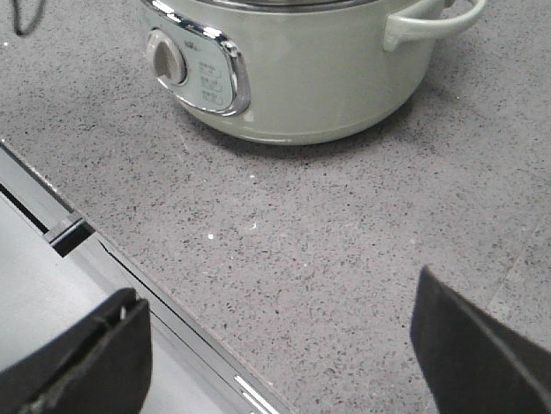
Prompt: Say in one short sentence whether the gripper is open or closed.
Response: The gripper is open.

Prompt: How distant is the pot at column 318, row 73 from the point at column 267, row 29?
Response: Around 4.8 centimetres.

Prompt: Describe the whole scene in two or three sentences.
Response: A pale green, rounded pot-like appliance with a dial on its front and a handle on its side sits on a speckled grey surface. A smooth, shiny pale area with a metallic edge runs along the lower left. Two dark, blurry gripper fingers reach in from the bottom corners.

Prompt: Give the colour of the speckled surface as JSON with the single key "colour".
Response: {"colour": "grey"}

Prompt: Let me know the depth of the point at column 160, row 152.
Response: Estimated at 37.2 centimetres.

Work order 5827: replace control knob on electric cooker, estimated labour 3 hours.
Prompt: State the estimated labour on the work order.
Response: 3 hours

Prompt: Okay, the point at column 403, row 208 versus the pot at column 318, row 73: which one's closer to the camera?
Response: That would be the pot at column 318, row 73.

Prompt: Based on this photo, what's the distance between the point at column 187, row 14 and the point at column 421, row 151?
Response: Approximately 21.5 centimetres.

